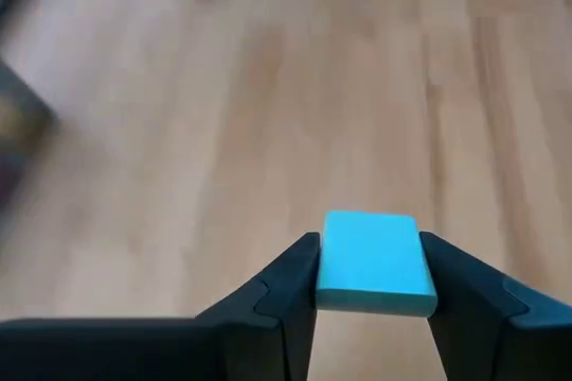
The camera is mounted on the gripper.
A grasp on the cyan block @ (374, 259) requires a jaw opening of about 1.1 inches.
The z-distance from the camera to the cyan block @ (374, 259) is 3.6 inches.
